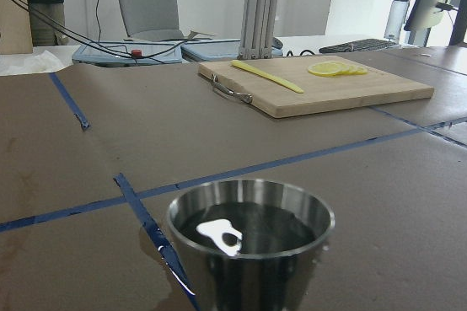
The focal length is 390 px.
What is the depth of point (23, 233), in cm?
27.9
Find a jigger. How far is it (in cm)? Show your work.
Location: (250, 289)
Edges: (179, 257), (317, 257)
Span in the image = 317 - 179 = 138 px
Actual span ≈ 6.0 cm
Distance = focal length · actual span / span in the image = 390 · 6.0 / 138 = 17.0 cm
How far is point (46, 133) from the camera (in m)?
0.433
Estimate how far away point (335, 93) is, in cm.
58.4
